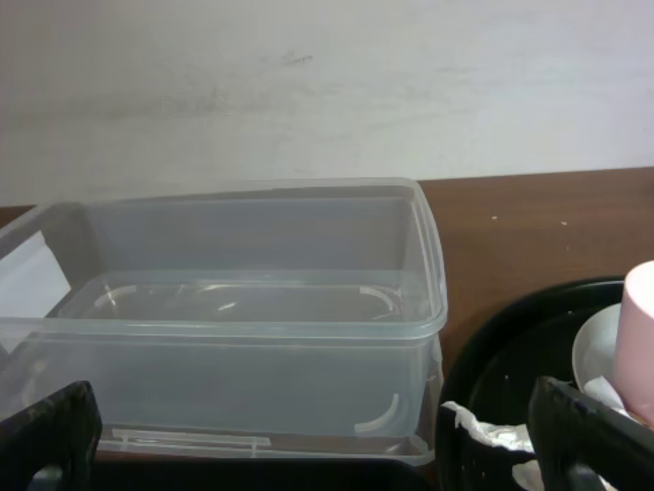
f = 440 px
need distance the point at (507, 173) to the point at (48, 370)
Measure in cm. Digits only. 58.1
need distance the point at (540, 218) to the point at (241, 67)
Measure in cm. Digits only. 40.4
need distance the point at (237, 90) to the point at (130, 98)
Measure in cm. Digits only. 14.4
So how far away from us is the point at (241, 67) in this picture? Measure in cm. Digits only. 55.4
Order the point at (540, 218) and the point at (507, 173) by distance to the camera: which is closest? point at (540, 218)
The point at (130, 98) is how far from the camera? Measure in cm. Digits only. 57.3
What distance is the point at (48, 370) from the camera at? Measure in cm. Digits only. 27.3
